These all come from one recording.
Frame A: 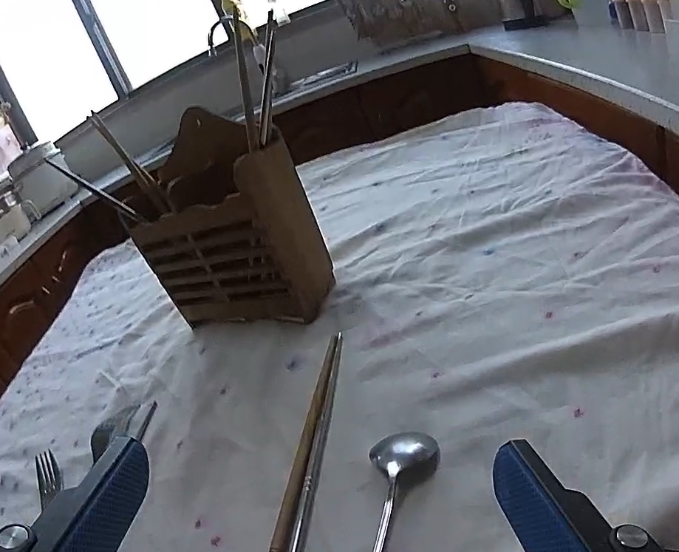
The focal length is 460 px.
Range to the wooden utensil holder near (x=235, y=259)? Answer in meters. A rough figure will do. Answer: 0.35 metres.
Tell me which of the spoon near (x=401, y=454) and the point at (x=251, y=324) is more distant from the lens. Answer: The point at (x=251, y=324).
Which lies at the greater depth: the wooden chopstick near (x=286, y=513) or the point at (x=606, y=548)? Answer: The wooden chopstick near (x=286, y=513).
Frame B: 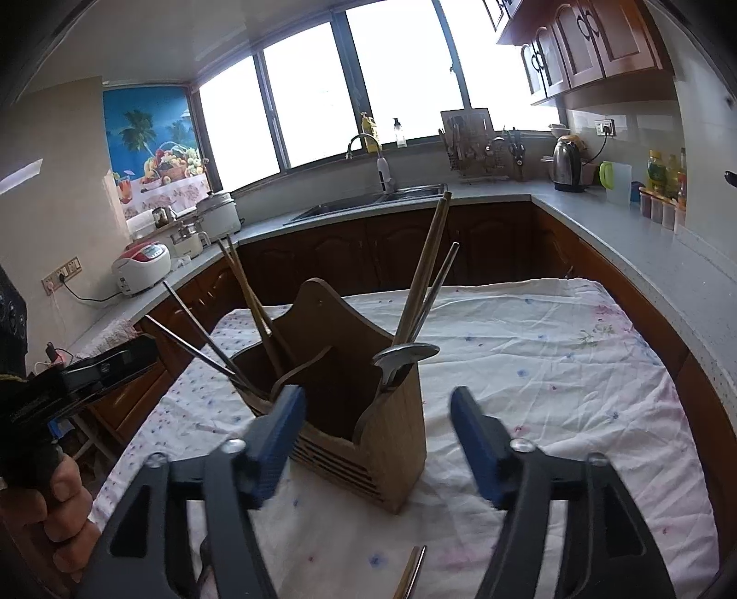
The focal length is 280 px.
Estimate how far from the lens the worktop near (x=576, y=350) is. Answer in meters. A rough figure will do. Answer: 0.31 metres.
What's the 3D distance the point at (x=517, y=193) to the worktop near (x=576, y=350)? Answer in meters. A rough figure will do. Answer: 0.92 metres.
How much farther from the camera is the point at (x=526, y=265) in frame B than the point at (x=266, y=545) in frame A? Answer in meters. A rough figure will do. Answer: 0.91 metres.
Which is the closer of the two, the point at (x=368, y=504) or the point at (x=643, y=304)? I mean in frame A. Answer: The point at (x=368, y=504).
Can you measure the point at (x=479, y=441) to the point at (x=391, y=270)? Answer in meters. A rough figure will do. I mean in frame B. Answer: 1.24 metres.
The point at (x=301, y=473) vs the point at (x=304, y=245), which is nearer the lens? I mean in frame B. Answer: The point at (x=301, y=473).
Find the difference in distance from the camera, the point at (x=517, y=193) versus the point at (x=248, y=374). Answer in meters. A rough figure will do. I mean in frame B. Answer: 0.75 metres.
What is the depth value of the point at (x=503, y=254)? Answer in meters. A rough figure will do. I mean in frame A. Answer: 0.34 metres.
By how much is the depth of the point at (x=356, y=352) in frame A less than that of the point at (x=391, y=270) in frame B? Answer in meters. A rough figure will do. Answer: 0.98 metres.
